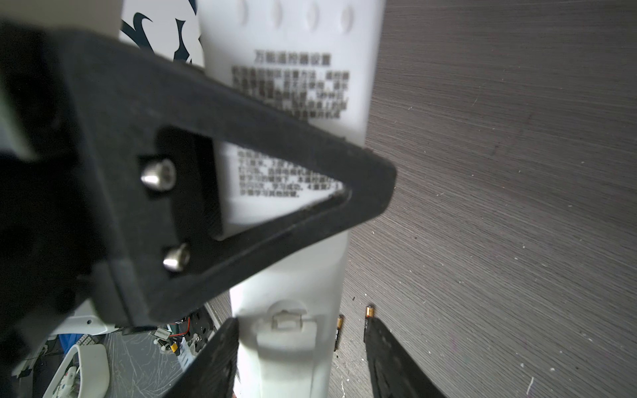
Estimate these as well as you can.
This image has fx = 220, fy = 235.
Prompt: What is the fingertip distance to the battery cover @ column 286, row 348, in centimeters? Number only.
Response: 1.0

